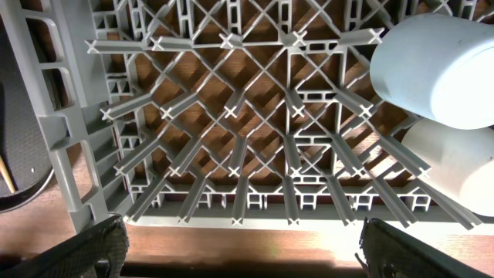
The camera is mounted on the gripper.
How far left/right must the TCP travel to sit in line with the cream-white cup seen at [463, 181]? Reply in plain English. Answer: Lining my fingers up with the cream-white cup seen at [463, 181] takes a sideways move of 16.9 cm to the right.
How far are the fingers' ends from the light-blue cup seen at [440, 69]? Reply in plain English. Answer: Measured at the fingertips, my distance to the light-blue cup seen at [440, 69] is 14.9 cm.
After a 4 cm push forward along its pointing axis, is the end effector still shy of the cream-white cup seen at [463, 181]? Answer: Yes
